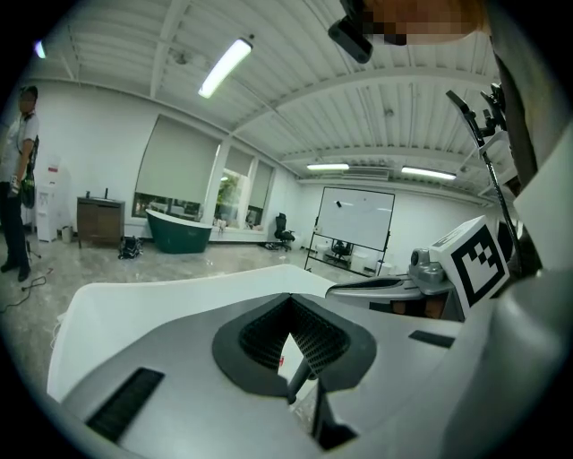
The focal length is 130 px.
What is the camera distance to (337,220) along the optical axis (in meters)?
2.26

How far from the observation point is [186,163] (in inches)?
93.28

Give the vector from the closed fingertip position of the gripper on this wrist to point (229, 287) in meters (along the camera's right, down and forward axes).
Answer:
(-0.377, 0.318, 0.660)

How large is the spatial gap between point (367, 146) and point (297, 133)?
60.85 inches

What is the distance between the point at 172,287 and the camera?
51.8 centimetres

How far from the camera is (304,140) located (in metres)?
2.60

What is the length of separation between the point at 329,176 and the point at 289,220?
2216mm

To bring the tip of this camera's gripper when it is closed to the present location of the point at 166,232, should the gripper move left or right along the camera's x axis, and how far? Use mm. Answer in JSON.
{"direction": "left", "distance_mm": 2022}

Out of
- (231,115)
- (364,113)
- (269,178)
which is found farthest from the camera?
(269,178)

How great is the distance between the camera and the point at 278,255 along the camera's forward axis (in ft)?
11.83

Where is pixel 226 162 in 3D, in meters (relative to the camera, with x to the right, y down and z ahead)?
(-1.565, -1.664, 3.079)

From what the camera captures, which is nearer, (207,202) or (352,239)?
(352,239)

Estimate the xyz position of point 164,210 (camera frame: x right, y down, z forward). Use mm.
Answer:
(-2644, -380, 2276)

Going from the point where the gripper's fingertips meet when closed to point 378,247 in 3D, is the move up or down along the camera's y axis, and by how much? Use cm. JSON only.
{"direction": "down", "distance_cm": 25.1}

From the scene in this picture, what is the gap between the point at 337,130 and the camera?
7.414ft

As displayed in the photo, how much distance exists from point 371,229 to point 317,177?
131.23 inches

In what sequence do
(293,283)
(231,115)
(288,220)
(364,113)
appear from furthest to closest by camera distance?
(288,220), (231,115), (364,113), (293,283)

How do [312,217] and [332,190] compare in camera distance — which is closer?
[332,190]

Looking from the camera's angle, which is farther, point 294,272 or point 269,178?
point 269,178

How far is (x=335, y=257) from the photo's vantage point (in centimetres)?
396.4

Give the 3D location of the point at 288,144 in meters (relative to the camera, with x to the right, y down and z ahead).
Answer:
(0.005, -2.208, 3.259)

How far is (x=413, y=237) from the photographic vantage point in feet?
9.86

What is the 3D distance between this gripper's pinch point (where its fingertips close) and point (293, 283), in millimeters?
1163

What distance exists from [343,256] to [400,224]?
6.398 feet

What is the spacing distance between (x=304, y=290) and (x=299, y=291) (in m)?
0.05

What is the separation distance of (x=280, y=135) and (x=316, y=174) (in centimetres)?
219.7

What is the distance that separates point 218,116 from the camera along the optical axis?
224.8 centimetres
